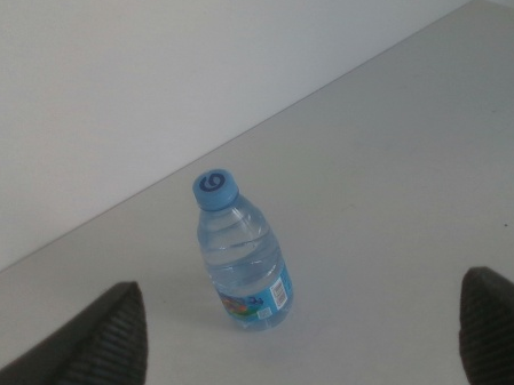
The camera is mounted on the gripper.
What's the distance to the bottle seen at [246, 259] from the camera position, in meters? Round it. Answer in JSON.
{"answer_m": 0.42}
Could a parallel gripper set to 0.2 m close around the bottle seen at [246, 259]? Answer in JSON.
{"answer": true}
